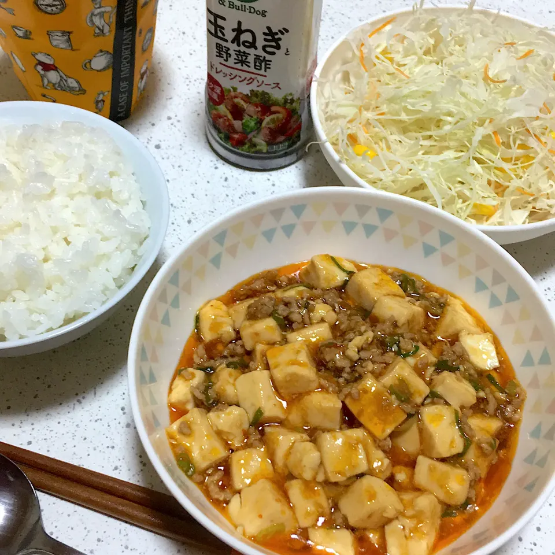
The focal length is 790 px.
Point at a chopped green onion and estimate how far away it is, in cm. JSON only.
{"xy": [462, 434], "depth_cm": 36.7}
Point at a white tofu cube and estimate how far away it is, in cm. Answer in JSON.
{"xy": [262, 510], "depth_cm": 34.4}
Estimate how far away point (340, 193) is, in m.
0.419
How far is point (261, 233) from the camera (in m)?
0.427
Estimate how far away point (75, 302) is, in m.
0.392
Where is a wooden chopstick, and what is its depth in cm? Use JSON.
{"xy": [125, 510], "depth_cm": 37.4}
